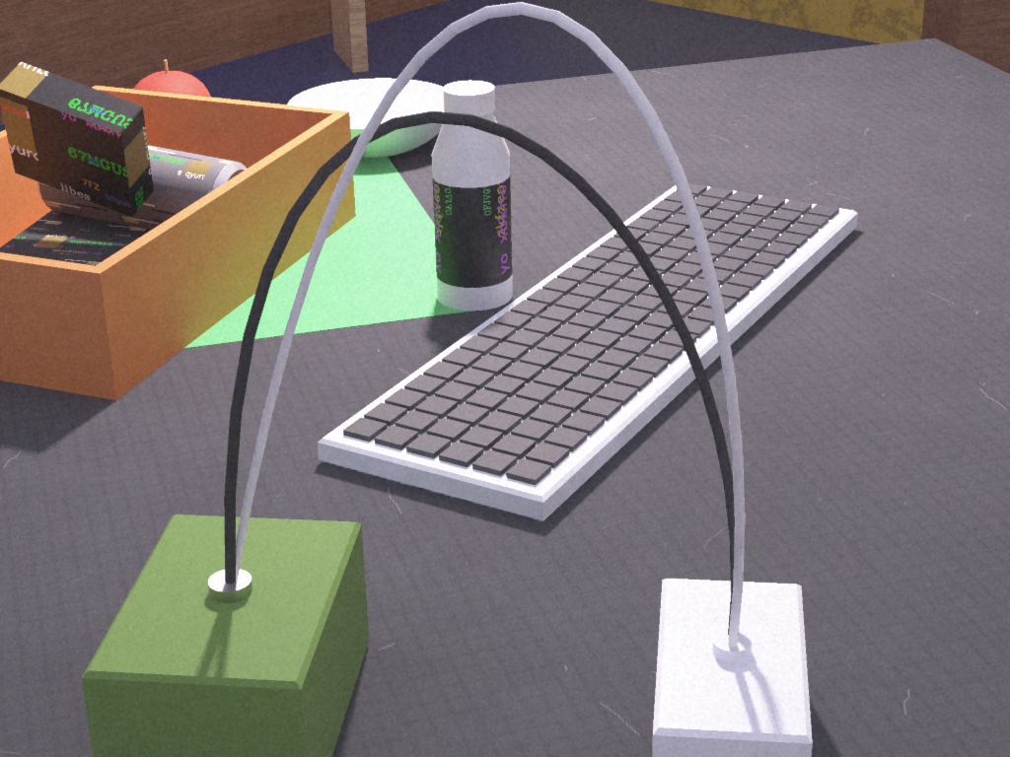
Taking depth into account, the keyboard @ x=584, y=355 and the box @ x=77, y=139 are 336 mm apart.
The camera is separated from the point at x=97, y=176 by 1061 mm.
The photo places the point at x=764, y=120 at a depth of 1384 mm.
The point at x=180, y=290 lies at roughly 1004 mm from the camera.
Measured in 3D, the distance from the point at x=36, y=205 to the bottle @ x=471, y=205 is 336 mm.
